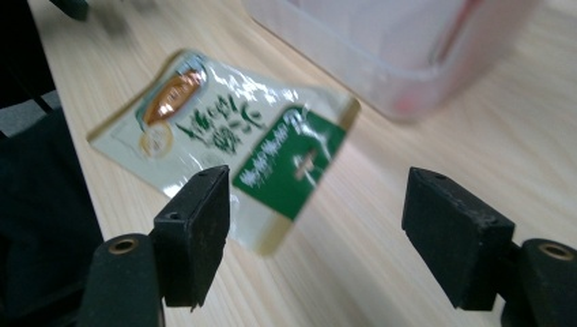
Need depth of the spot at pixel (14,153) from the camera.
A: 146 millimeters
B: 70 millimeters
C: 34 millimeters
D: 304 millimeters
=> D: 304 millimeters
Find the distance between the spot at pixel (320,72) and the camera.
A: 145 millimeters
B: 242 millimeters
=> B: 242 millimeters
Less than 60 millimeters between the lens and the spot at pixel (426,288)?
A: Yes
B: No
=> B: No
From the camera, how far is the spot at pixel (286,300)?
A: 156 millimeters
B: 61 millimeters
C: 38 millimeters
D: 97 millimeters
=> A: 156 millimeters
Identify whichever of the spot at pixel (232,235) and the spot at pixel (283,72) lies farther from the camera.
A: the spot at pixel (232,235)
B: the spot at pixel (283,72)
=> B: the spot at pixel (283,72)
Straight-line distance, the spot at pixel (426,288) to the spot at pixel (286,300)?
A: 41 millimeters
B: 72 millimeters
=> B: 72 millimeters
